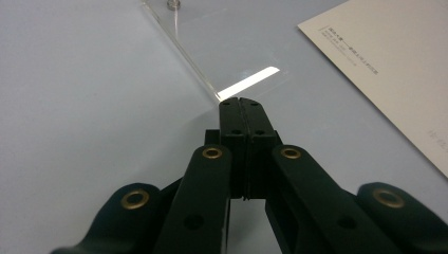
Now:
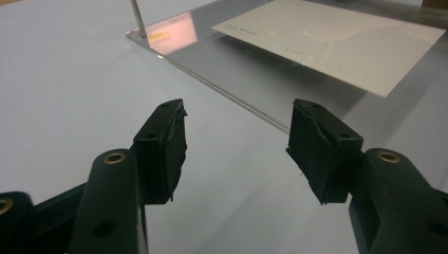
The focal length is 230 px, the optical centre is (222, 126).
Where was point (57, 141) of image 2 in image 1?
[20, 209]
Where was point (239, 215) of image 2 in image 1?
out of view
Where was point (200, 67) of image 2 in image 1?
[289, 70]
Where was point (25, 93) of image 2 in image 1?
out of view
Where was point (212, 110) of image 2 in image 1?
hidden
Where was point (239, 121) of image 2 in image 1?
hidden
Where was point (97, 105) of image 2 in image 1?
[104, 130]
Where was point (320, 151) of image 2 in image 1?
on the gripper
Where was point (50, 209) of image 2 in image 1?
on the gripper
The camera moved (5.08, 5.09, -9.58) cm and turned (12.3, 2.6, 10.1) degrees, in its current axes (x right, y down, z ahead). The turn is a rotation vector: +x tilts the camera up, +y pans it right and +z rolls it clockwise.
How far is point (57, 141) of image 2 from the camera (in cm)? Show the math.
In image 1: (20, 209)
Lens distortion: small
Without the rotation = (20, 209) rotated by (-12.3, -2.6, -10.1) degrees = (-3, 320)
Shift in y = 320 − 141 = 179 px
Pixels from centre = 320 − 126 = 194 px
Depth = (focal length × move down − pixels from centre × move ahead) / shift = (230 × 5.09 − 194 × (-9.58)) / 179 = (1170.7 − (-1858.52)) / 179 = 3029.22 / 179 = 16.9 cm
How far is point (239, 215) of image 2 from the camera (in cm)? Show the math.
In image 1: out of view, so can't triangulate
Estimated depth ≈ 14.3 cm
